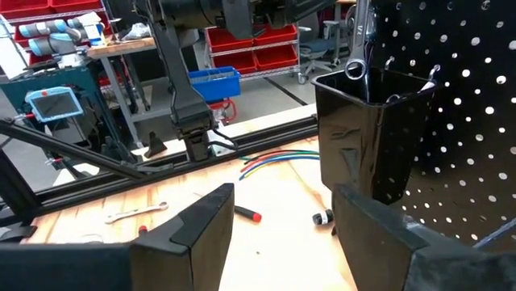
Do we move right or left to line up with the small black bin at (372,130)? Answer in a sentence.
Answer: In this image, the small black bin sits on the gripper's right.
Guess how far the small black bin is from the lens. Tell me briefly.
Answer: The small black bin sits 8.7 inches from the camera.
